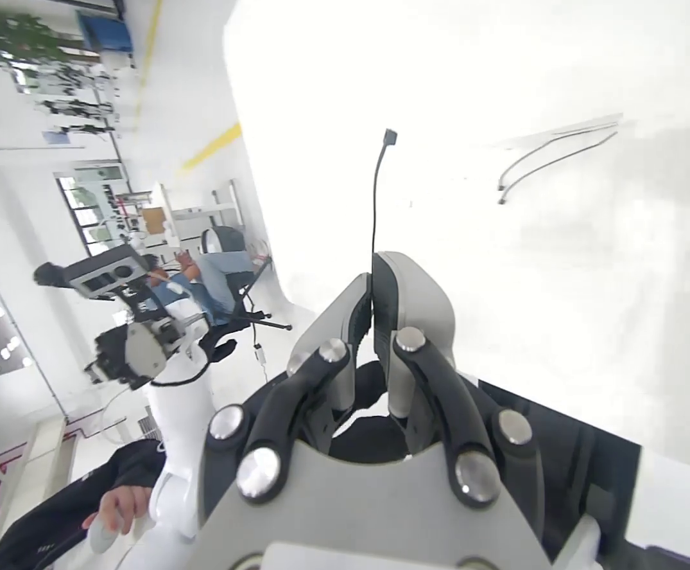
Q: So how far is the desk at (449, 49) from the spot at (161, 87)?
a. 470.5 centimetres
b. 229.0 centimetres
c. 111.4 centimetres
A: a.
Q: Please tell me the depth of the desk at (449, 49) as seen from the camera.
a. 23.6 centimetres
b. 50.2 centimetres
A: a.
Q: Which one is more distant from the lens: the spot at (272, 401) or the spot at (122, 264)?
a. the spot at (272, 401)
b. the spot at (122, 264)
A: b.
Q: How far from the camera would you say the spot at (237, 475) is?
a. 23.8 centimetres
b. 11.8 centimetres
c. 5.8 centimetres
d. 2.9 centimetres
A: c.
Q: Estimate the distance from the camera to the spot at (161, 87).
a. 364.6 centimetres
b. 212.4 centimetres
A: a.
